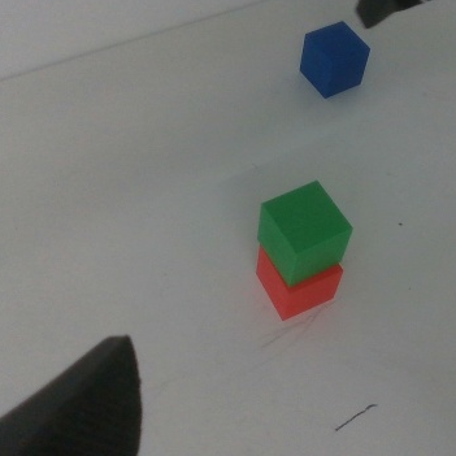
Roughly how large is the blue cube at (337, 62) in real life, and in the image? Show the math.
Physical size ≈ 7.6 cm
Opposite edges: (311, 33), (358, 85)
Size in pixels = √((358 − 311)² + (85 − 33)²) = 70 px
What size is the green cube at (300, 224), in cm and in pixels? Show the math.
Physical size ≈ 6.7 cm
Opposite edges: (285, 193), (322, 269)
Size in pixels = √((322 − 285)² + (269 − 193)²) = 85 px
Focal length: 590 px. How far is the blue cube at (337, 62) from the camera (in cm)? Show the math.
Distance = focal length × physical size ÷ size in pixels = 590 × 7.6 ÷ 70 = 64.1 cm
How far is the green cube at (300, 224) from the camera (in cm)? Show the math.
Distance = focal length × physical size ÷ size in pixels = 590 × 6.7 ÷ 85 = 46.5 cm
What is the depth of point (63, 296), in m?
0.496
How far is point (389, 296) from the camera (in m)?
0.525
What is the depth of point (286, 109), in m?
0.644
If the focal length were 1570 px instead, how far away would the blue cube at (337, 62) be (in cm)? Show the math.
Distance = focal length × physical size ÷ size in pixels = 1570 × 7.6 ÷ 70 = 170.5 cm
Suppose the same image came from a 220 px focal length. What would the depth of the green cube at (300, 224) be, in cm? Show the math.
Distance = focal length × physical size ÷ size in pixels = 220 × 6.7 ÷ 85 = 17.3 cm
